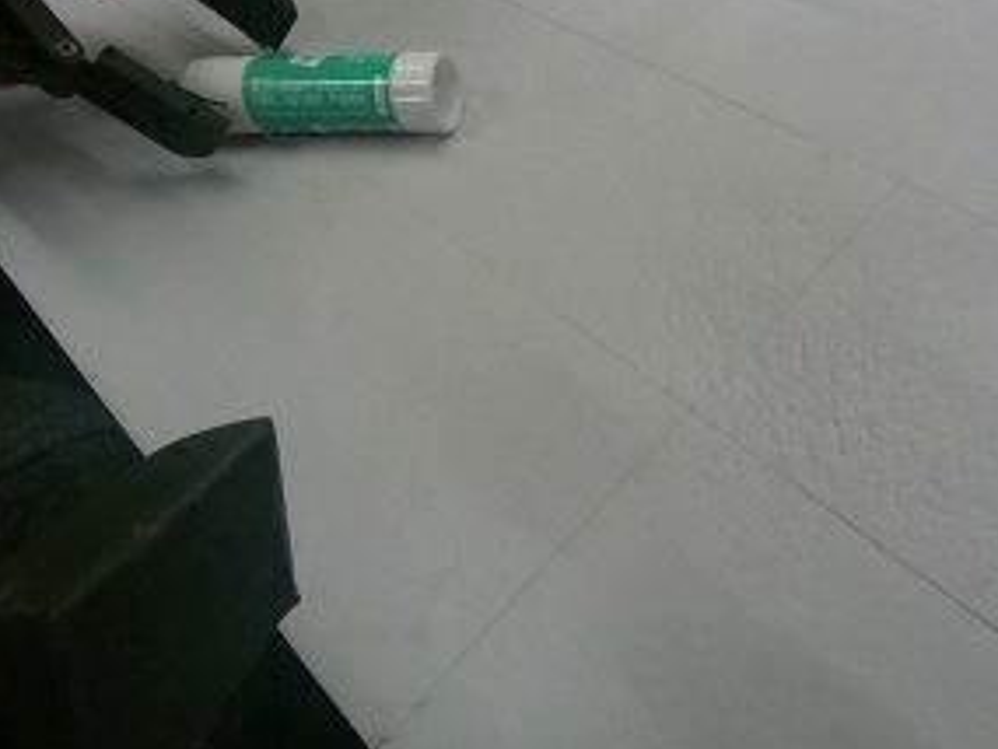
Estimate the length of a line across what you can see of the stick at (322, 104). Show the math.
Actual size ≈ 2.4 cm
Edges: (322, 57), (322, 134)
Size in the image = 134 − 57 = 77 px
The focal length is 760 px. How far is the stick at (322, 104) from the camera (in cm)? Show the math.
Depth = focal length × actual size / size in the image = 760 × 2.4 / 77 = 23.7 cm
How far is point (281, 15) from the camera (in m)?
0.278
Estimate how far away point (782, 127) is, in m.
0.233
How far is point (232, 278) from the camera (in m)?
0.248
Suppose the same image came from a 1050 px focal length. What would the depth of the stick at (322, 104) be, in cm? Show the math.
Depth = focal length × actual size / size in the image = 1050 × 2.4 / 77 = 32.7 cm
